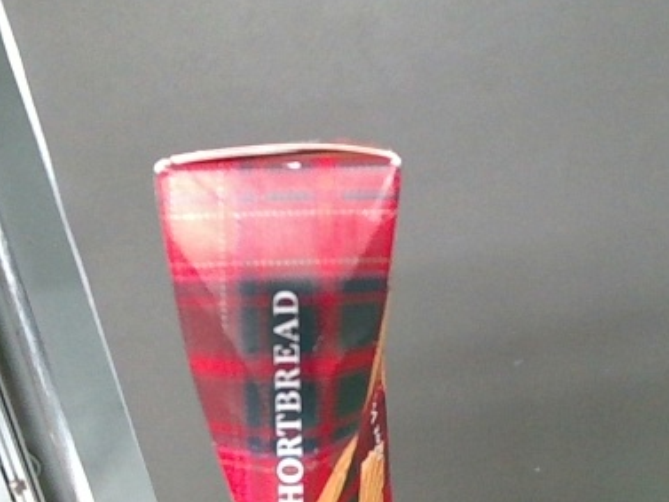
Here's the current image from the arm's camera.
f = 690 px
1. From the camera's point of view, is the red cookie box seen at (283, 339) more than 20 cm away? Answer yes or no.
no
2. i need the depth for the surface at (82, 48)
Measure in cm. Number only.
62.2
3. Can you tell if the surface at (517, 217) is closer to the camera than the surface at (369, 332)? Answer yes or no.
no
